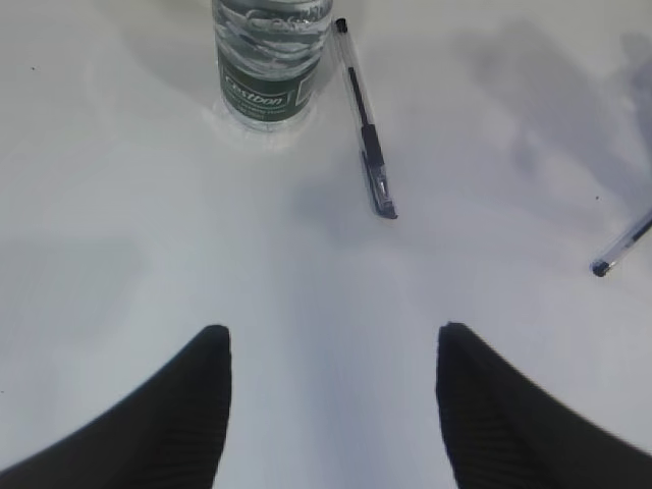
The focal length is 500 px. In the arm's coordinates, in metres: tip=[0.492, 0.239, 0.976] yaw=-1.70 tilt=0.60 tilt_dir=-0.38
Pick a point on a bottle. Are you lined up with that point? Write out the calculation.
Bottle: pixel (270, 41)
Where the gripper would land, going straight down: (278, 343)
Offset right in the image: about -0.015 m
Offset up in the image: about 0.144 m
Image right, in the arm's axes = (cos(yaw), sin(yaw)) = (cos(-1.70), sin(-1.70)) = (-0.129, -0.992)
Image up, in the arm's axes = (-sin(yaw), cos(yaw)) = (0.992, -0.129)
Move = offset right * image right + offset up * image up = -0.015 * (-0.129, -0.992) + 0.144 * (0.992, -0.129) = (0.145, -0.004) m
New position = tip + move = (0.492, 0.239) + (0.145, -0.004) = (0.637, 0.235) m
Distance to move = sqrt(0.145^2 + (-0.004)^2) = 0.145 m
Lined up (within 0.02 m)? 0.145 >= 0.02, so no
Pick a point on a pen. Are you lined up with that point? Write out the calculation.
Pen: pixel (370, 145)
Where the gripper would land, going straight down: (278, 343)
Offset right in the image: about 0.059 m
Offset up in the image: about 0.135 m
Image right, in the arm's axes = (cos(yaw), sin(yaw)) = (cos(-1.70), sin(-1.70)) = (-0.129, -0.992)
Image up, in the arm's axes = (-sin(yaw), cos(yaw)) = (0.992, -0.129)
Move = offset right * image right + offset up * image up = 0.059 * (-0.129, -0.992) + 0.135 * (0.992, -0.129) = (0.126, -0.076) m
New position = tip + move = (0.492, 0.239) + (0.126, -0.076) = (0.618, 0.163) m
Distance to move = sqrt(0.126^2 + (-0.076)^2) = 0.147 m
Lined up (within 0.02 m)? 0.147 >= 0.02, so no
